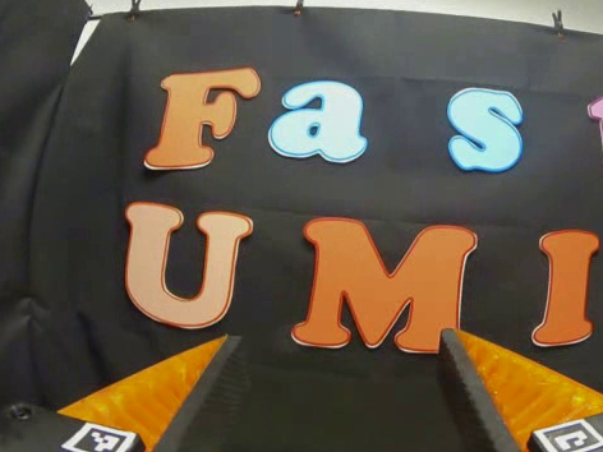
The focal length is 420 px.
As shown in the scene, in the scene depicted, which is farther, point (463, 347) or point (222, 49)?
point (222, 49)

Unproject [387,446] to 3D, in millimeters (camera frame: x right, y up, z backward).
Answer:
(169, -558, -760)

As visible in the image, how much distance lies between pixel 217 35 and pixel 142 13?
0.302 meters

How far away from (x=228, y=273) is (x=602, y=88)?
1.059 m

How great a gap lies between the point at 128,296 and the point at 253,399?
0.382m

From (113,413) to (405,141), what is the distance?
837mm

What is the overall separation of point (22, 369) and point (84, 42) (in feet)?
3.481

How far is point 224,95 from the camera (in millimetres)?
913

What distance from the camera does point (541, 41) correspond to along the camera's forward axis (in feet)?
2.760

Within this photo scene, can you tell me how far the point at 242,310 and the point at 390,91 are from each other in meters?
0.643

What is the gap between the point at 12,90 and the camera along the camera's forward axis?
755mm

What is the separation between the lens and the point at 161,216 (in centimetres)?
88.4

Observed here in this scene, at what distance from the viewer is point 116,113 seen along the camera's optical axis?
954 millimetres

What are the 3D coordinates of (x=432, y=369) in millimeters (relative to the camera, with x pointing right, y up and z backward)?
(255, -345, -764)

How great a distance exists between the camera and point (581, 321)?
712 millimetres

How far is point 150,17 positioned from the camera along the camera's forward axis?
1007 millimetres

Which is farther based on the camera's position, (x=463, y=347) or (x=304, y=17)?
(x=304, y=17)

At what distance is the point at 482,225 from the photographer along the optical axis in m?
0.781

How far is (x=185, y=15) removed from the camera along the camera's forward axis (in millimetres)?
994

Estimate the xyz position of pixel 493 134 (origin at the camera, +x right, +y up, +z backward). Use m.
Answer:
(0.429, 0.218, -0.817)

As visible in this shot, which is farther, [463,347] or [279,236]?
[279,236]
